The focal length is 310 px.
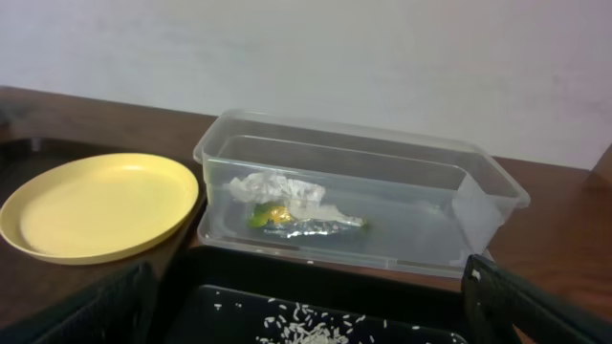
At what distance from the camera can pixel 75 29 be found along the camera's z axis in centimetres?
55.4

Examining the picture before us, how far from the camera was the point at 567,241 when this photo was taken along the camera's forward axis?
1.332 feet

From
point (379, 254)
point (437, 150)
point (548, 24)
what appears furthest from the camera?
point (548, 24)

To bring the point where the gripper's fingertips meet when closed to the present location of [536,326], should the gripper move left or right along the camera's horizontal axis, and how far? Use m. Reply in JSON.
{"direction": "right", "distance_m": 0.047}

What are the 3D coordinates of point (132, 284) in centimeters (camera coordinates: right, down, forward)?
(-4.7, 3.1, 8.4)

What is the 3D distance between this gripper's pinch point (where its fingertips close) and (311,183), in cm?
20.5

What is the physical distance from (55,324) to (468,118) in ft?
2.112

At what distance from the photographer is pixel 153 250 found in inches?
11.89

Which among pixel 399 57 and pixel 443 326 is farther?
pixel 399 57

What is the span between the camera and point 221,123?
1.124ft

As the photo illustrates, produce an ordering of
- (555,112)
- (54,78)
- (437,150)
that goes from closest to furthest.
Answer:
(437,150)
(555,112)
(54,78)

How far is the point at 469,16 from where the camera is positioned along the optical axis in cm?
49.6

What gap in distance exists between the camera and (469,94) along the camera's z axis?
21.91 inches

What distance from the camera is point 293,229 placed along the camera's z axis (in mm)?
332

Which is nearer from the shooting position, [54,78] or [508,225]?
[508,225]

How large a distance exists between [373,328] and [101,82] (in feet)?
2.103

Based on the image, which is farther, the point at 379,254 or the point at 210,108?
the point at 210,108

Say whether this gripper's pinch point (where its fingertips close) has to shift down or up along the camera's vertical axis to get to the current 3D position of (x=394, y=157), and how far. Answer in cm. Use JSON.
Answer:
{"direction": "up", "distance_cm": 5.2}

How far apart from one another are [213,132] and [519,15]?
51.3 cm

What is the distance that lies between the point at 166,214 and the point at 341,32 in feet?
1.306

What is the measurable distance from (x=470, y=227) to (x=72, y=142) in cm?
53.8

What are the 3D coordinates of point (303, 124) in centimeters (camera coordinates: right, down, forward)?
(0.1, -5.8, 39.3)

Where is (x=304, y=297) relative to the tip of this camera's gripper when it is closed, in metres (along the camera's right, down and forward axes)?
(0.001, 0.077, 0.178)

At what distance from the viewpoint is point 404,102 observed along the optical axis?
573 millimetres

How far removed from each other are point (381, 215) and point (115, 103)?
553 mm

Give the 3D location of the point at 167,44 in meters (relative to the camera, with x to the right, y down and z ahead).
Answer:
(-0.243, -0.227, 0.555)

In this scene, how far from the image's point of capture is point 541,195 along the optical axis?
50.6 cm
